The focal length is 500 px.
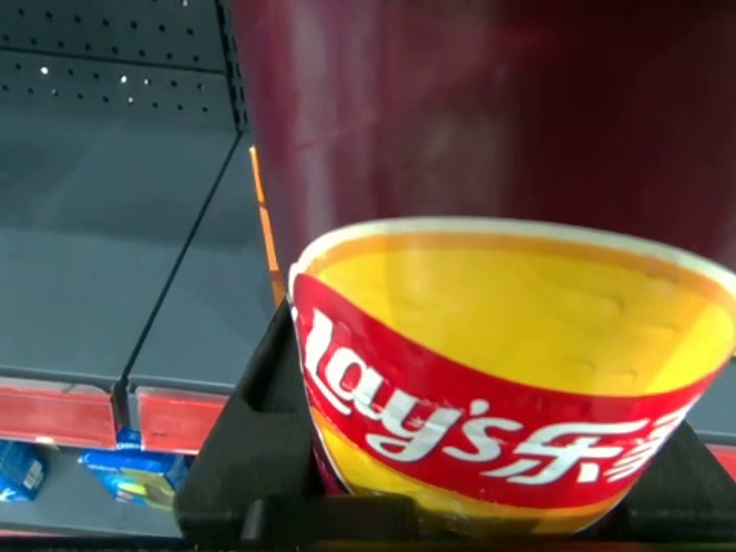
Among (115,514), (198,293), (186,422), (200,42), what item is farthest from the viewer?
(115,514)

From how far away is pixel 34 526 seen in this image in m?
0.65

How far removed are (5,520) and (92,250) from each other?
0.47 metres

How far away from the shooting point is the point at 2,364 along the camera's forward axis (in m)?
0.34

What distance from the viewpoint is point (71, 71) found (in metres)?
0.49

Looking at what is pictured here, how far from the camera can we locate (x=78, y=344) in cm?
35.1

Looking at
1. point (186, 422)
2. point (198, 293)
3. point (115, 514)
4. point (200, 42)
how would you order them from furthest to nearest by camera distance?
point (115, 514) → point (200, 42) → point (198, 293) → point (186, 422)

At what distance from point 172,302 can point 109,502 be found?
45.2cm

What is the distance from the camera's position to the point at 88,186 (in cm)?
46.4

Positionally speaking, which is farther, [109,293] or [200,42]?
[200,42]

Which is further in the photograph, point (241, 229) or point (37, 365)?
point (241, 229)

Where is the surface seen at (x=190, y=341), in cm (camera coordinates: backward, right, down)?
(-35.8, -12.4, 4.6)

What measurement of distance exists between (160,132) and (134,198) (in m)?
0.10

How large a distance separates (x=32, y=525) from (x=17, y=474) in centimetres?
7.0

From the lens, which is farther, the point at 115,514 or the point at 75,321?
the point at 115,514

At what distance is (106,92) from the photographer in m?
0.50

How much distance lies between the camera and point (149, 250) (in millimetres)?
415

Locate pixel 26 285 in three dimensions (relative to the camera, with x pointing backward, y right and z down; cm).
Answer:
(-38.2, -25.2, 0.7)

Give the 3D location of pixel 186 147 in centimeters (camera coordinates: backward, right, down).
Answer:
(-51.5, -18.3, -13.0)

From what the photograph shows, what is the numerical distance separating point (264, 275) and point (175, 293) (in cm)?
6.7

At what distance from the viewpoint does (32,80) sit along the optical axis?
500 mm

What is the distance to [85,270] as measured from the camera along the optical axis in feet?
1.30

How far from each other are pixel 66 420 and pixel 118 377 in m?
0.04
